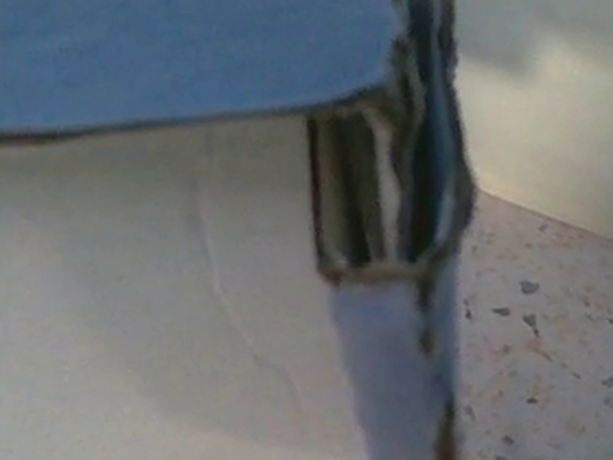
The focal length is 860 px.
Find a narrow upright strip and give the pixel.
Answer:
(395, 391)

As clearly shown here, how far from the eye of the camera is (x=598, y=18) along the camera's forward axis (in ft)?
0.495

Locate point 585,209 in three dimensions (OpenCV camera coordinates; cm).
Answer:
(6.4, -0.5, 19.1)

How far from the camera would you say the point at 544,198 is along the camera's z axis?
7.78 inches

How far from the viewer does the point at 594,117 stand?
16.9cm

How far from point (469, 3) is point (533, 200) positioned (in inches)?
2.09

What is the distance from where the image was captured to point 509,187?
7.99 inches

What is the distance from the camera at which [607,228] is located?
0.192 m

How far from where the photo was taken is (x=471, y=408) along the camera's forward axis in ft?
0.568

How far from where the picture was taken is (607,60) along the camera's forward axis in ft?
0.513

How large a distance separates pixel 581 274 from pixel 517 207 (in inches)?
0.97

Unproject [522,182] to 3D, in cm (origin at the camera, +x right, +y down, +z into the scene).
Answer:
(5.1, -1.1, 19.8)

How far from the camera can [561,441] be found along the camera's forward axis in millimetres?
166

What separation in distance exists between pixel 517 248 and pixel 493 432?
4.8 centimetres
